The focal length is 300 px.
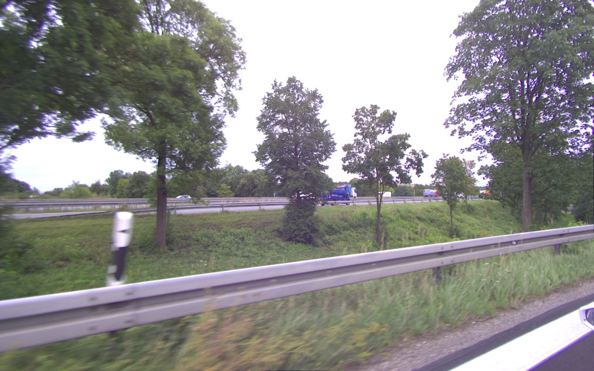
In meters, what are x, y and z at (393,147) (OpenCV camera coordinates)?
(8.23, -3.37, 26.48)

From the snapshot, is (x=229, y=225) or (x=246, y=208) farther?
(x=246, y=208)

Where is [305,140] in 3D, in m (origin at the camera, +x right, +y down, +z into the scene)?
(0.42, -3.27, 21.86)

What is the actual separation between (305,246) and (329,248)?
2279 millimetres

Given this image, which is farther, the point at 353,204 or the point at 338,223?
the point at 353,204

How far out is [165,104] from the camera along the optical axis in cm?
542

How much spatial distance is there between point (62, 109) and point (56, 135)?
828 millimetres

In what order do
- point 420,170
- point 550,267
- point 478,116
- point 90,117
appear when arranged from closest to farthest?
point 550,267, point 90,117, point 478,116, point 420,170

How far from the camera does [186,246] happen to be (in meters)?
17.6

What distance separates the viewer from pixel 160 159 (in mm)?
16375

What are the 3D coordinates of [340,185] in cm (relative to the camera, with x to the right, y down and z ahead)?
(912, -60, 6686)

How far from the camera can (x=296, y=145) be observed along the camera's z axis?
22.0 metres

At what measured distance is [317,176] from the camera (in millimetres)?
21955

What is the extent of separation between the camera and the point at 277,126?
2222cm

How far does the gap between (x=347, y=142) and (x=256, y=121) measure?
9.66 meters

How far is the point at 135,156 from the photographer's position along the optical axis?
18579mm

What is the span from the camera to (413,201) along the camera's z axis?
2085 inches

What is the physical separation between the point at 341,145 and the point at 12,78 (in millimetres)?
26021

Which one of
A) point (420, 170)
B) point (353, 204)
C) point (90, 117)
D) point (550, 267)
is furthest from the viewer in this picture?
point (353, 204)

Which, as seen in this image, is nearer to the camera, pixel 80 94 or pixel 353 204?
pixel 80 94

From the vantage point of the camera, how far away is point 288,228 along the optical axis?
2297 cm

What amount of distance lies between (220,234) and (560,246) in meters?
16.8

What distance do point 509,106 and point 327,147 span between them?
38.3ft
